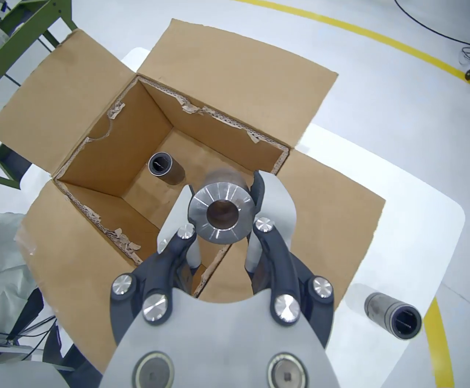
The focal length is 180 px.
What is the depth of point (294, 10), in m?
1.43
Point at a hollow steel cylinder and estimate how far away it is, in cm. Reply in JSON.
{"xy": [219, 216], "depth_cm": 9.8}
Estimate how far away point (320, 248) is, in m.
0.18
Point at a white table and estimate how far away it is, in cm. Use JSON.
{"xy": [403, 219], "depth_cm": 31.3}
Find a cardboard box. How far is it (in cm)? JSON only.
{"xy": [227, 84], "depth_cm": 25.1}
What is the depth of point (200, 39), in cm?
27.4
